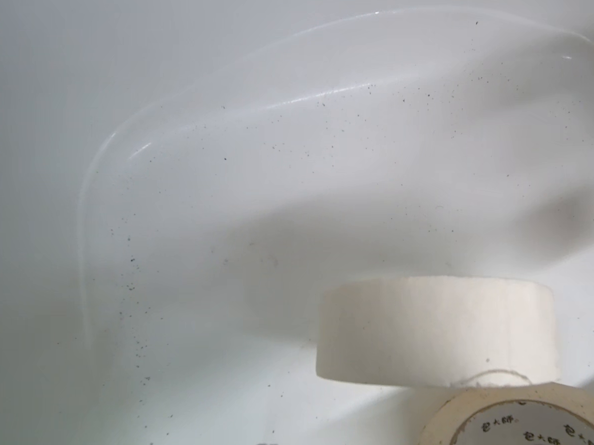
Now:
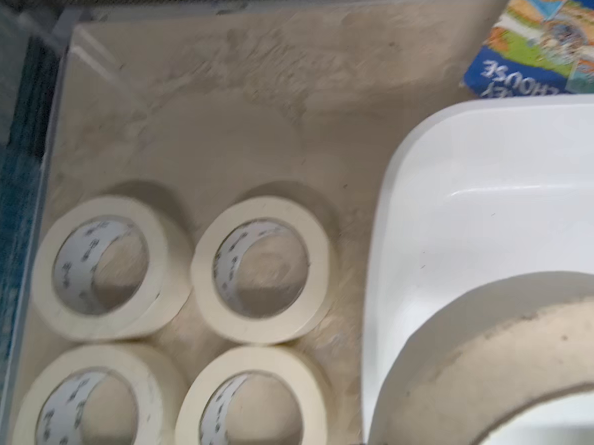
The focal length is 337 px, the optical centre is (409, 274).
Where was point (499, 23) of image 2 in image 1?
out of view
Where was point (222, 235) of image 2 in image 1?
out of view
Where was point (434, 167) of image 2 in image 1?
[53, 98]
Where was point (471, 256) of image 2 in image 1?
[202, 225]
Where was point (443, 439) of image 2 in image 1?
moved
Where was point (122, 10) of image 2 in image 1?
out of view
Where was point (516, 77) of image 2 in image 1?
out of view
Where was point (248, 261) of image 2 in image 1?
out of view
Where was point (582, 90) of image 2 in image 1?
out of view
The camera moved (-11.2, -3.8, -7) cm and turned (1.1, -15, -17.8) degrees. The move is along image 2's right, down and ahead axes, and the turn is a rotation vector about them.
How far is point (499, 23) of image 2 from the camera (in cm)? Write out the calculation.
Same point in image 1: out of view, so can't triangulate
Depth ≈ 31.4 cm
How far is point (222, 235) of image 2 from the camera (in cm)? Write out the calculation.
Same point in image 1: out of view, so can't triangulate
Depth ≈ 27.9 cm
